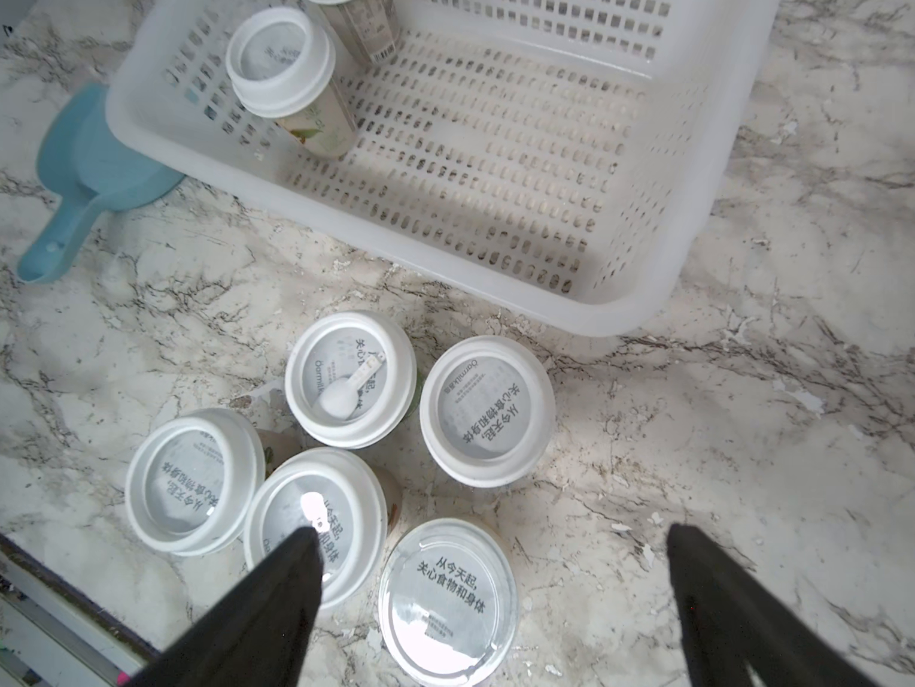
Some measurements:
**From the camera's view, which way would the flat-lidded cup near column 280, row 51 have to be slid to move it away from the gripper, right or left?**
Left.

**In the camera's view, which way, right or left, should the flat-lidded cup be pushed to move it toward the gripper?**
Right.

